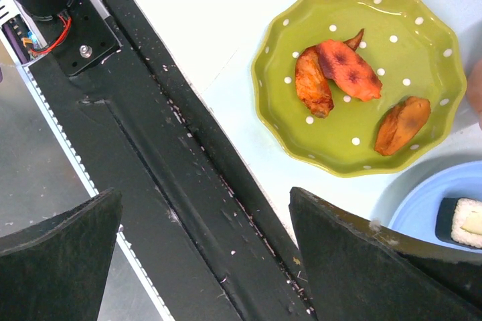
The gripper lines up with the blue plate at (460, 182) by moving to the right.
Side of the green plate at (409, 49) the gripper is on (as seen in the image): left
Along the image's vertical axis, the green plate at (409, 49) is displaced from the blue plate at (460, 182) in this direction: up.
